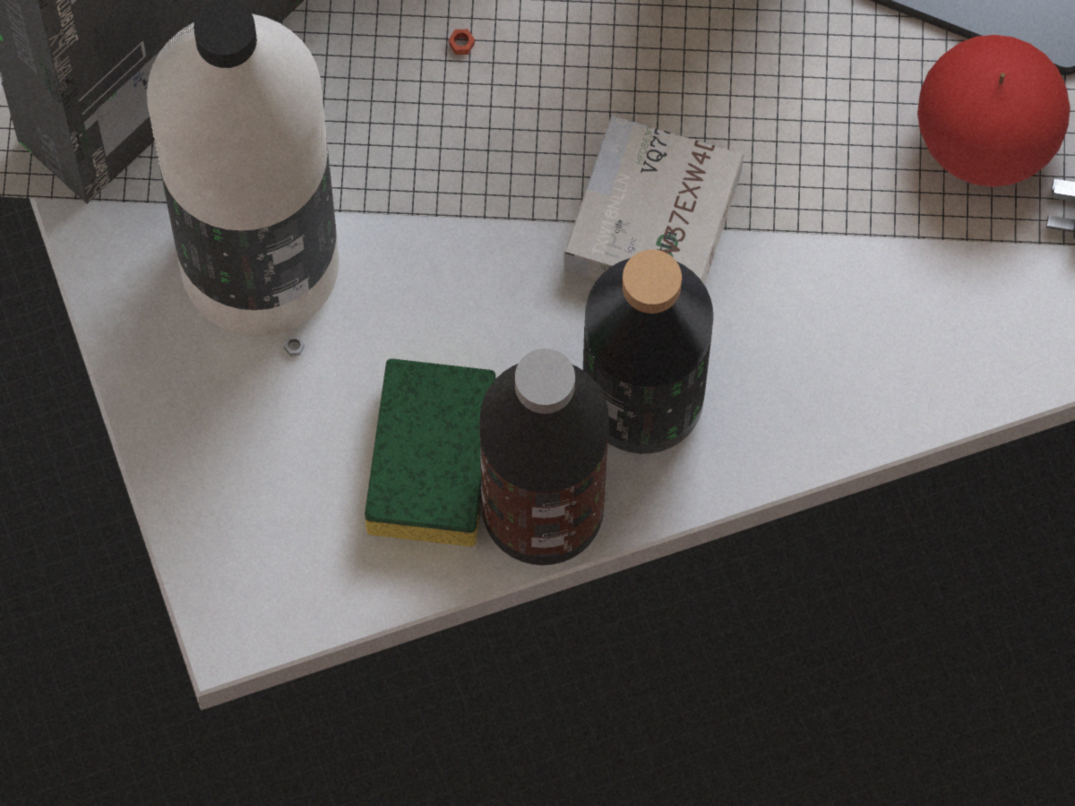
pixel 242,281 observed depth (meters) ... 2.35
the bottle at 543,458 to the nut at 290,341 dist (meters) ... 0.24
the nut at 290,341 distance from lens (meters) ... 2.42
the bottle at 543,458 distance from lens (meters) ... 2.24
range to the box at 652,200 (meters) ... 2.42
